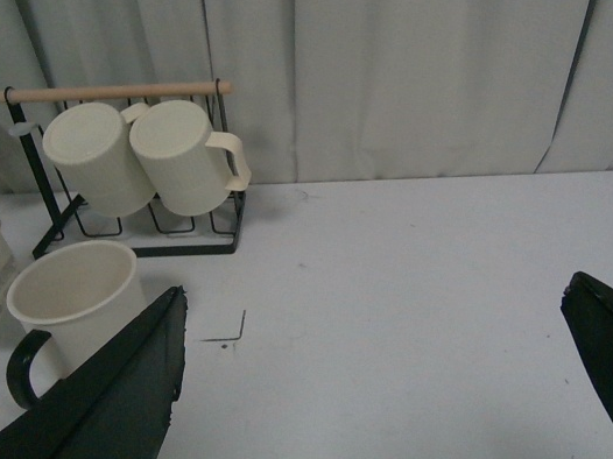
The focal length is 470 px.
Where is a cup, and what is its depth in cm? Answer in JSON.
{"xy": [86, 139], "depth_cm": 42.2}
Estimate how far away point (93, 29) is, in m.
0.504
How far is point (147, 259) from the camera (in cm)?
51.9
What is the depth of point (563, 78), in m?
0.551
